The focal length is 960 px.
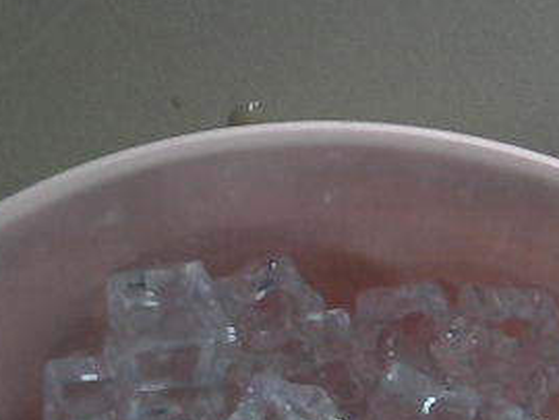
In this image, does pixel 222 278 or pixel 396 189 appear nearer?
pixel 396 189

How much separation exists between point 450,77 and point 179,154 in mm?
116

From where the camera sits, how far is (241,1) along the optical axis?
0.241 metres

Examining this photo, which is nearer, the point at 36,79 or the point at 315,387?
the point at 315,387

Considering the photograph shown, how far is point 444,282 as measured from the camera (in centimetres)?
18.8

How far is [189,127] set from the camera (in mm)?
240

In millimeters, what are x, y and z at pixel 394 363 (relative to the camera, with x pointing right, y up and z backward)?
(23, -31, -194)

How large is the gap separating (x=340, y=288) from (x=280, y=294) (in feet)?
0.040

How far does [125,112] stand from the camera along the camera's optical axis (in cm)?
24.1

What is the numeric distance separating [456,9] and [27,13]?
10.8 centimetres

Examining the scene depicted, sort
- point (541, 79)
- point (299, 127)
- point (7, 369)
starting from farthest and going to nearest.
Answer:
point (541, 79)
point (7, 369)
point (299, 127)

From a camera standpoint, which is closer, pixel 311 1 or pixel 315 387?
pixel 315 387

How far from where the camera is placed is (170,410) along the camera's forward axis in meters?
0.192

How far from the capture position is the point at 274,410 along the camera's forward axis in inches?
7.54

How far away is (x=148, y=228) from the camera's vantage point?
166 mm

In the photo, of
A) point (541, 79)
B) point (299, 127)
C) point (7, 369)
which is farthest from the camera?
point (541, 79)

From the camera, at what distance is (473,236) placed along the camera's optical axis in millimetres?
165

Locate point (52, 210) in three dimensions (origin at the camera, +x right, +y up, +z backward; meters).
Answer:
(-0.034, 0.000, -0.144)

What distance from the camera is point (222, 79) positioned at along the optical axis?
24.0cm

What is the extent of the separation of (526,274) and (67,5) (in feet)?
0.448

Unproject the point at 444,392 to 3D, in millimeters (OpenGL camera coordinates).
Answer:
(33, -36, -191)

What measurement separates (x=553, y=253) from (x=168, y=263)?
71 millimetres

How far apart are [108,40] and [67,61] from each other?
1.2 cm
